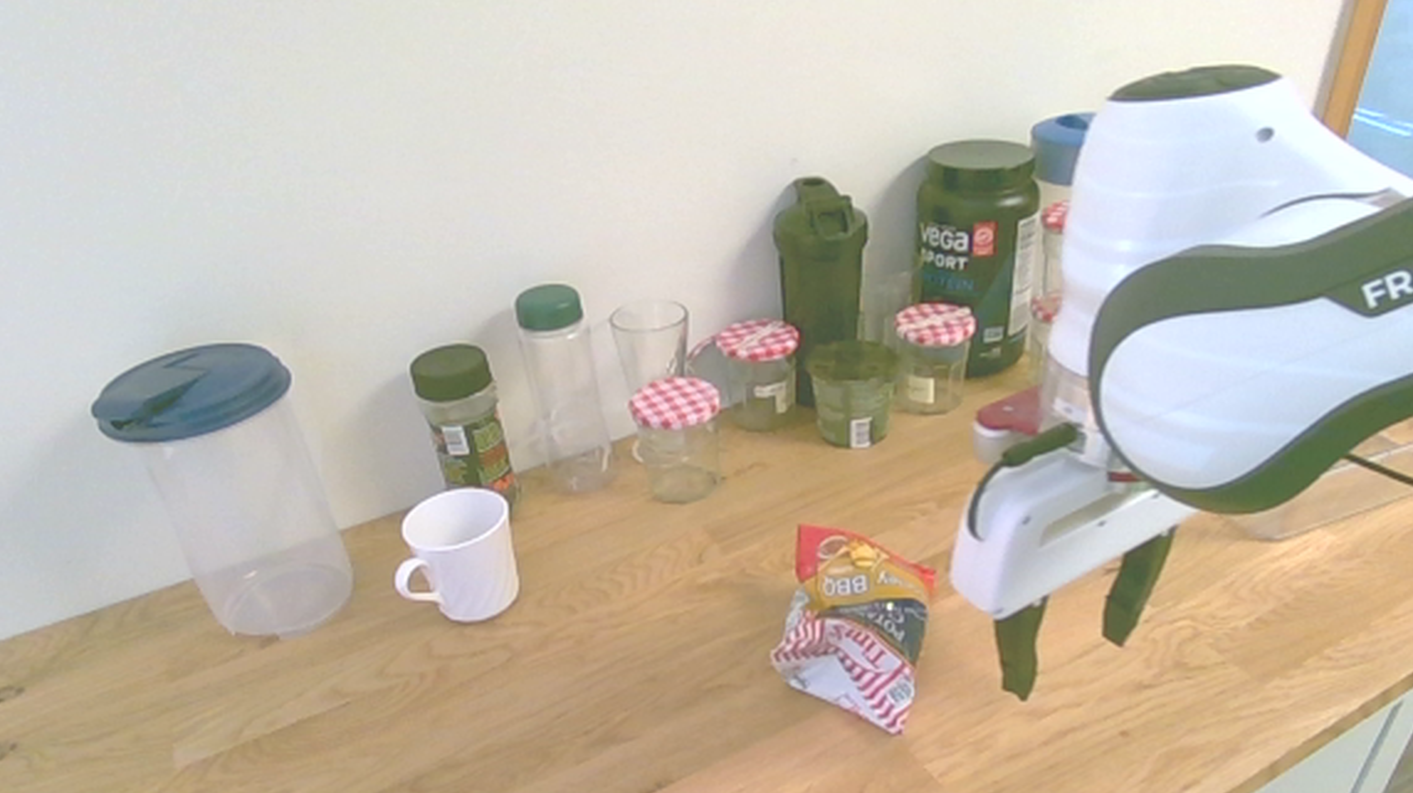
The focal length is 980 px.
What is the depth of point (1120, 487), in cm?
53.1
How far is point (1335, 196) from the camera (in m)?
0.390
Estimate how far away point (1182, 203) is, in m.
0.416
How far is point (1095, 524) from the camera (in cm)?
53.1
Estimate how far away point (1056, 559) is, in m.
0.527
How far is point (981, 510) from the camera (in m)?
0.494
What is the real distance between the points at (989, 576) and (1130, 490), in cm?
9.9
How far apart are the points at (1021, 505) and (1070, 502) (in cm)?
3.5
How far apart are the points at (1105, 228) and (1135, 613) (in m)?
0.279
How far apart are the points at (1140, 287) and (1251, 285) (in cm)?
4.5
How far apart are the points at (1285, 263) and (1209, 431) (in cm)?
5.9
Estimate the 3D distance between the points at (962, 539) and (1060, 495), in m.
0.056
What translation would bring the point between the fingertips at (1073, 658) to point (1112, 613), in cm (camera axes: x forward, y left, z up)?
1.1, -3.0, 2.8
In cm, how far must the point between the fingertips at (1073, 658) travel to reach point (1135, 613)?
4.8
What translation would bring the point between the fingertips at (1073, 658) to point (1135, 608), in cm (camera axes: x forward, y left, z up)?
-0.8, -3.7, 3.2
